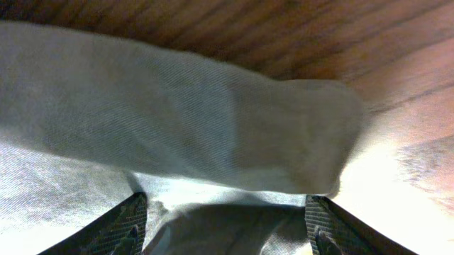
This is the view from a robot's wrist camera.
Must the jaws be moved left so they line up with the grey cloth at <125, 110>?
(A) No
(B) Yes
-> B
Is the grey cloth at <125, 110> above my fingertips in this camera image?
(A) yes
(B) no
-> A
